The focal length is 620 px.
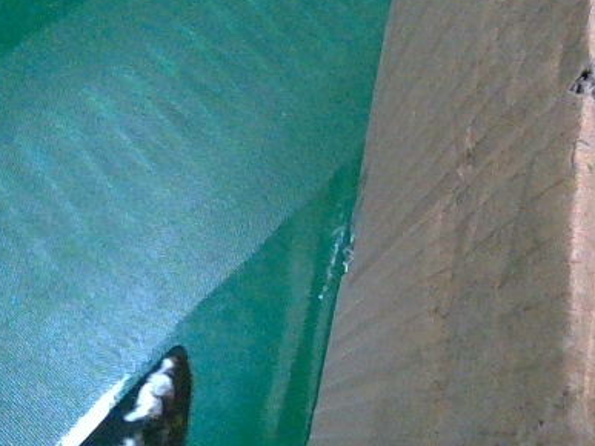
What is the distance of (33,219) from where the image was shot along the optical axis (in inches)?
10.60

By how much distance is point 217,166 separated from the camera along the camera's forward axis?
0.955 ft

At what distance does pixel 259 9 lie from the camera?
324 mm

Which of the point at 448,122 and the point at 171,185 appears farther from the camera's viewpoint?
the point at 171,185

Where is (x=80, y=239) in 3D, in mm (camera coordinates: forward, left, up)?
(270, 93, -7)

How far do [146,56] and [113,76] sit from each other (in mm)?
20

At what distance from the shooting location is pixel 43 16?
0.997 ft

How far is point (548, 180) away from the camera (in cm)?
7.7

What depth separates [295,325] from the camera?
0.271m

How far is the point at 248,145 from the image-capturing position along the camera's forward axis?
11.70 inches

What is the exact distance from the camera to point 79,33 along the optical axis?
304mm

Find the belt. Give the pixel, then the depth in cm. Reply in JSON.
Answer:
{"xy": [45, 151], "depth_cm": 28.0}

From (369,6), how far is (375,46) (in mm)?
26

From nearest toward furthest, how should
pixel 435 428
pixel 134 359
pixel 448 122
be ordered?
1. pixel 435 428
2. pixel 448 122
3. pixel 134 359

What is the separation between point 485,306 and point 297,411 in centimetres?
18.5

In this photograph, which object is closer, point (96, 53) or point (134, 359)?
point (134, 359)

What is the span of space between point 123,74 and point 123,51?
1.3 centimetres

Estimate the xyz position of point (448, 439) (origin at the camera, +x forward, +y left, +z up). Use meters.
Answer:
(0.090, -0.022, -0.032)
